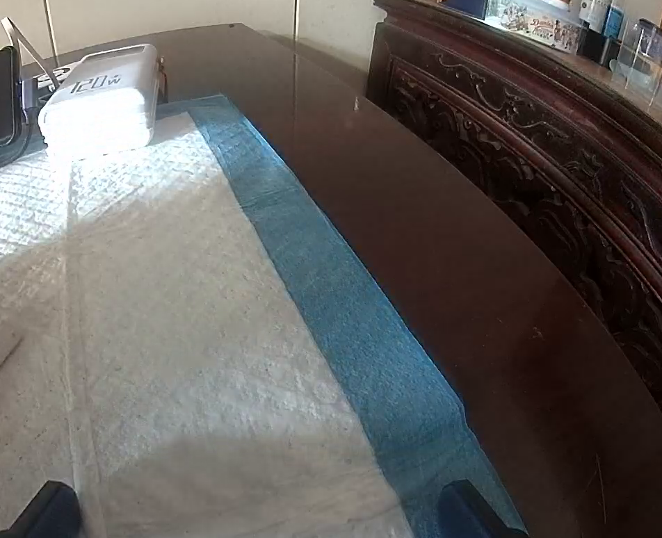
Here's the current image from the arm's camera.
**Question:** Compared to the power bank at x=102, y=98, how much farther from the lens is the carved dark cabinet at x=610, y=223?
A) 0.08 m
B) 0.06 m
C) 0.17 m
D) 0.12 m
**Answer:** C

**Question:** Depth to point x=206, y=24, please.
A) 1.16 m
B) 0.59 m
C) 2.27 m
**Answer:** B

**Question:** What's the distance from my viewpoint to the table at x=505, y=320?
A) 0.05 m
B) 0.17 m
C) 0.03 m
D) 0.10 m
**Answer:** B

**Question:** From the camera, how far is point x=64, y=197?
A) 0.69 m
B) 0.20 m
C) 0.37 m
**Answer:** B

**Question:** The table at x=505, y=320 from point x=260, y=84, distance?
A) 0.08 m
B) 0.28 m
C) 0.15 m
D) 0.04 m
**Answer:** B

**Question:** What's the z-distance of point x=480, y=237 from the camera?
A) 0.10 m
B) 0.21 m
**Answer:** B

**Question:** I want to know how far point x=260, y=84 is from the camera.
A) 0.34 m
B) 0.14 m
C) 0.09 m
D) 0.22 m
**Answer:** A

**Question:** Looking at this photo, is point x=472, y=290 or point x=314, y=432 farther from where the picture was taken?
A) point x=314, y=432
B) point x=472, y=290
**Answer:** B

